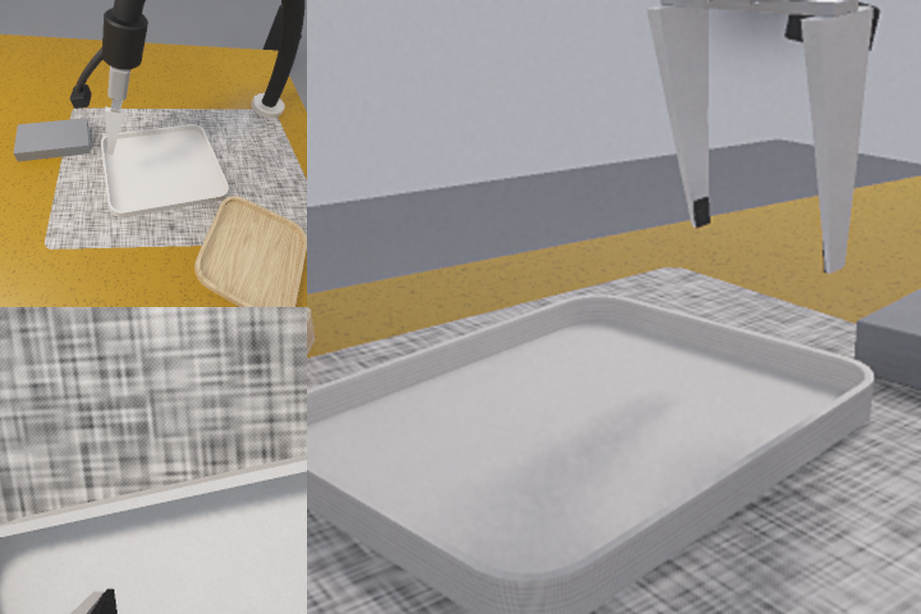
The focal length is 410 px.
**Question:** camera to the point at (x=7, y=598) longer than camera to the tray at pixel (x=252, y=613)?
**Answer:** Yes.

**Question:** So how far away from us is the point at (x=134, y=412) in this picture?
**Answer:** Approx. 191 millimetres.

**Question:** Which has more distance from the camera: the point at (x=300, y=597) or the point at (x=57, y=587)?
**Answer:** The point at (x=57, y=587).

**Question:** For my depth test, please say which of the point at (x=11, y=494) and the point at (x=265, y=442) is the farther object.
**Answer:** The point at (x=11, y=494).

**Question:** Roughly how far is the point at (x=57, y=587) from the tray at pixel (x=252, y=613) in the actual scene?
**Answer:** Approx. 93 millimetres.

